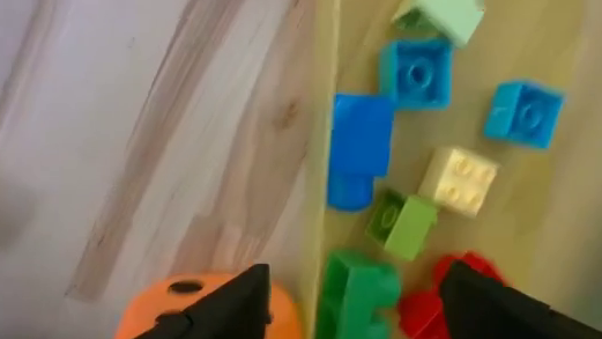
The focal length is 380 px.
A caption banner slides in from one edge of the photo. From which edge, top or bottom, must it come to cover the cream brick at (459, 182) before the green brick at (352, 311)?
Top.
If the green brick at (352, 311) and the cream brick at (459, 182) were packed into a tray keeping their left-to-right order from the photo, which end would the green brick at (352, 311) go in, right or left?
Left.
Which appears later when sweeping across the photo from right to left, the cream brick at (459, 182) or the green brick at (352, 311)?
The green brick.
